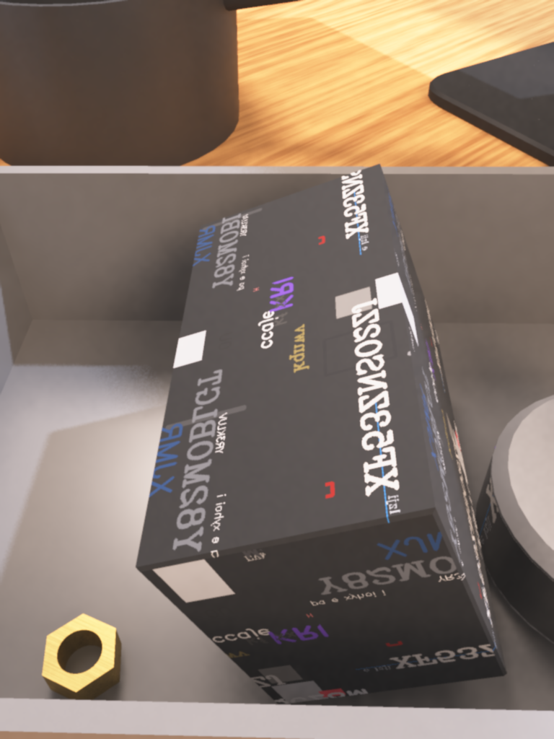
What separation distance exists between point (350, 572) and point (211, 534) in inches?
1.15

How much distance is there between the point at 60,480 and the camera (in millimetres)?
248

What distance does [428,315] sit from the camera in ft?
0.820

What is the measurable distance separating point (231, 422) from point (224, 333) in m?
0.034

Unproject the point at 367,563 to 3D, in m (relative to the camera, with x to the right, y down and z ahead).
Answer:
(0.018, 0.039, 0.139)

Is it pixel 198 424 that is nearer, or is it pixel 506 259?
pixel 198 424

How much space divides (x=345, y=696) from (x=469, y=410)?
0.123 metres

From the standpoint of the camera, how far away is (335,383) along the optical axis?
0.519ft

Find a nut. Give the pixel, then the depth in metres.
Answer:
(73, 641), 0.201 metres

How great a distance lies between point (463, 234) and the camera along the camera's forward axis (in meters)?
0.275

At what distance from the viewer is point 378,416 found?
14.6cm

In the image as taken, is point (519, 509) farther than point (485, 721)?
Yes

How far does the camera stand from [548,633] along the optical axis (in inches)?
7.84

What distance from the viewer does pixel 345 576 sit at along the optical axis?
0.143 m

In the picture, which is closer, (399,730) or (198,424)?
(399,730)

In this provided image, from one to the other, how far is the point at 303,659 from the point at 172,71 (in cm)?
31.8

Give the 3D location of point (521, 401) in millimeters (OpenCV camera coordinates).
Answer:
(96, 13, 273)

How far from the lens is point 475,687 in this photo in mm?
196
